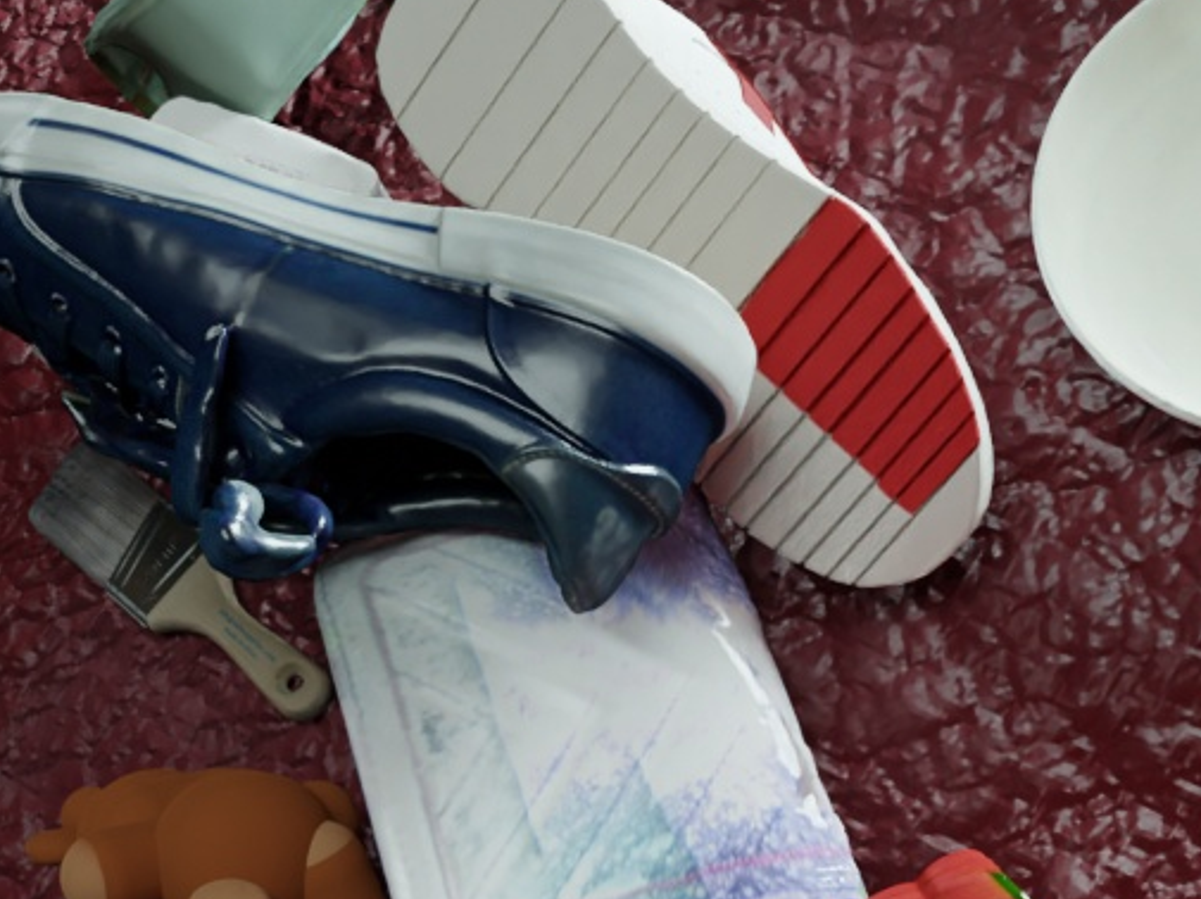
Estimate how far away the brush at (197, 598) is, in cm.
73.2
